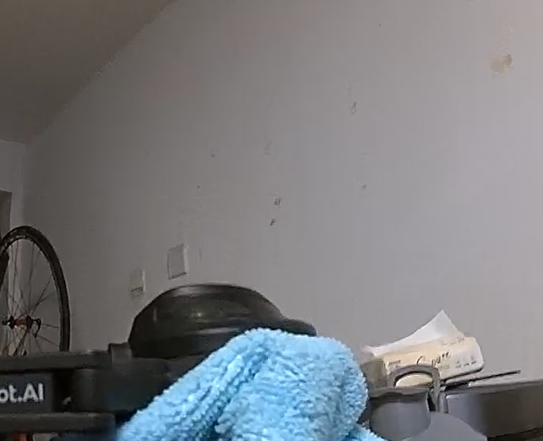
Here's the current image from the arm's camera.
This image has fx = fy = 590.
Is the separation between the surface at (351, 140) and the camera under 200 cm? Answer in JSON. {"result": true}
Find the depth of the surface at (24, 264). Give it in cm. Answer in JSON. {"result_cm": 242.4}
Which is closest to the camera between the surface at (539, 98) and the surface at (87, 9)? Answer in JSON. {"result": "surface at (539, 98)"}
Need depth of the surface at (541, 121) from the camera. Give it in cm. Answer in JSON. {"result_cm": 98.2}
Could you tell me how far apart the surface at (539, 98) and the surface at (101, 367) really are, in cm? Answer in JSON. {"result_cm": 104.2}
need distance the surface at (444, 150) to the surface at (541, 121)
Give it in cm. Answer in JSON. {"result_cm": 20.7}
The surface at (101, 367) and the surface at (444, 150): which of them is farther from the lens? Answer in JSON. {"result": "surface at (444, 150)"}
